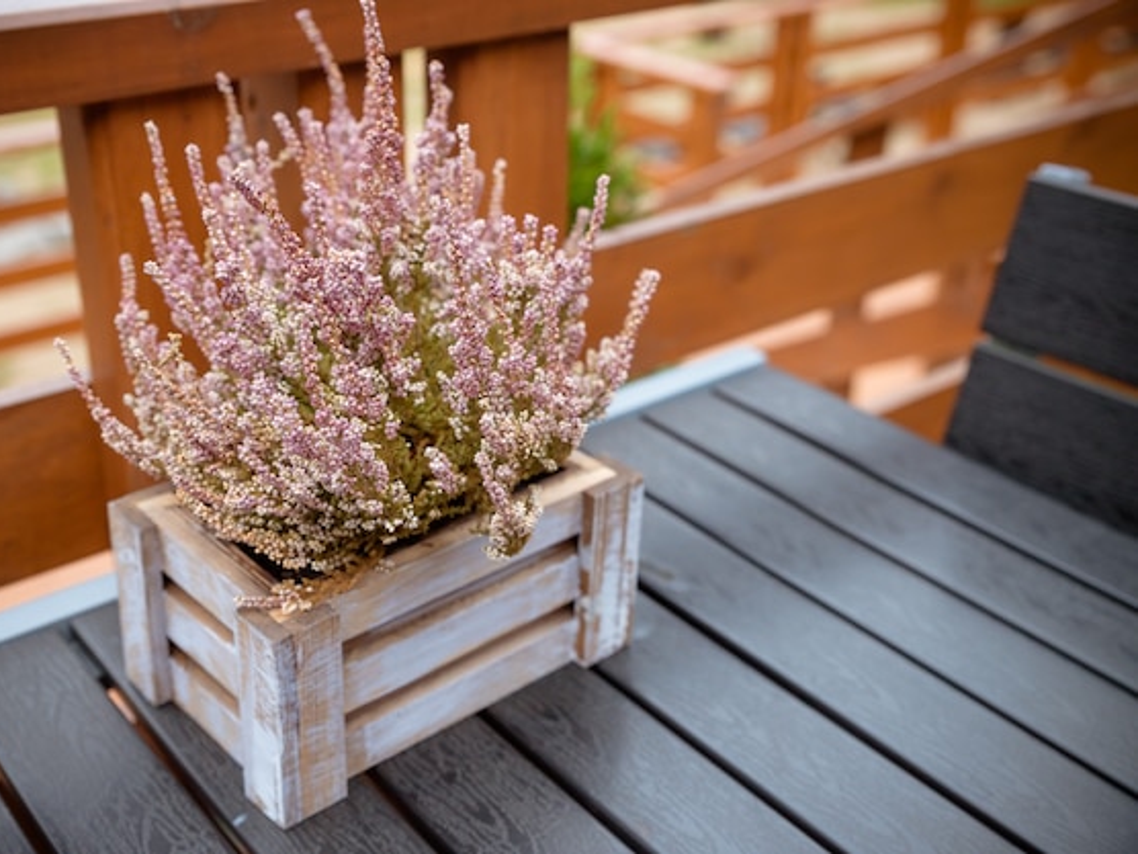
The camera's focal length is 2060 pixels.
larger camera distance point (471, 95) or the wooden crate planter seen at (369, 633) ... point (471, 95)
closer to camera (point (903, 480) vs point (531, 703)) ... point (531, 703)
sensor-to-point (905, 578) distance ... 117.2 centimeters
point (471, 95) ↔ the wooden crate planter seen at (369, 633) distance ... 39.3 centimeters
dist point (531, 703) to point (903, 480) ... 34.5 centimeters
